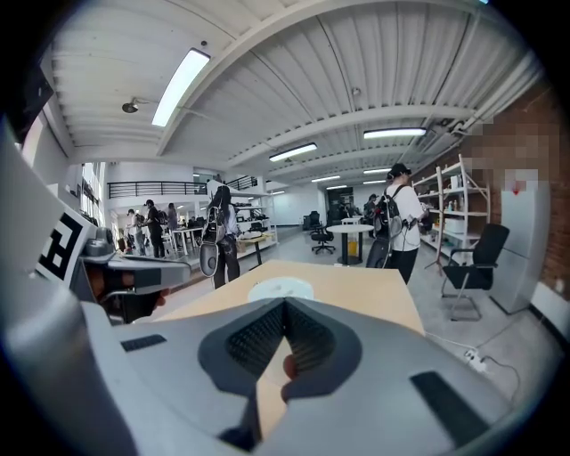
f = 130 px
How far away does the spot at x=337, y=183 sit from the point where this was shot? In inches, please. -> About 210.2 inches.
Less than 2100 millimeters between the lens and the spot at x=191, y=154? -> No.
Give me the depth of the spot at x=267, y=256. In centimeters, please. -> About 380.4 centimeters.
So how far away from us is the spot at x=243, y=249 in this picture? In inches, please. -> About 145.7 inches.
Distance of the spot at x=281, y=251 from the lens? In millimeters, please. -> About 4082 millimeters.
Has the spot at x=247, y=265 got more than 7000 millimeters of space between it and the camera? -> No.
